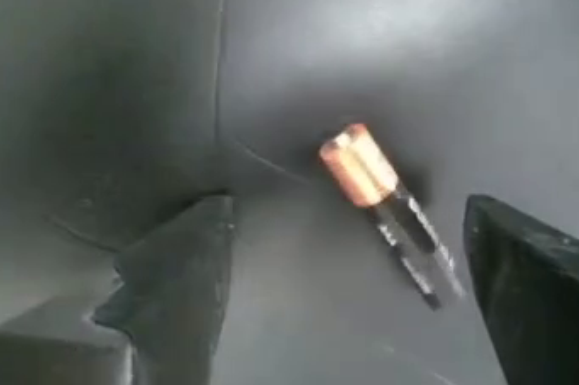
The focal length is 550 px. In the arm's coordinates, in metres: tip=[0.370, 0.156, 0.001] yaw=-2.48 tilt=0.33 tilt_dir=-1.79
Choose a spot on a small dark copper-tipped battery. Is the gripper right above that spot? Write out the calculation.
Small dark copper-tipped battery: pixel (386, 207)
Where the gripper would land: (339, 217)
Offset right in the image ~ 0.008 m
Offset up in the image ~ 0.002 m
Image right, in the arm's axes = (cos(yaw), sin(yaw)) = (cos(-2.48), sin(-2.48)) = (-0.789, -0.614)
Image up, in the arm's axes = (-sin(yaw), cos(yaw)) = (0.614, -0.789)
Move = offset right * image right + offset up * image up = 0.008 * (-0.789, -0.614) + 0.002 * (0.614, -0.789) = (-0.005, -0.006) m
New position = tip + move = (0.370, 0.156) + (-0.005, -0.006) = (0.365, 0.150) m
Distance to move = sqrt((-0.005)**2 + (-0.006)**2) = 0.008 m
Lined up (within 0.02 m)? 0.008 < 0.02, so yes
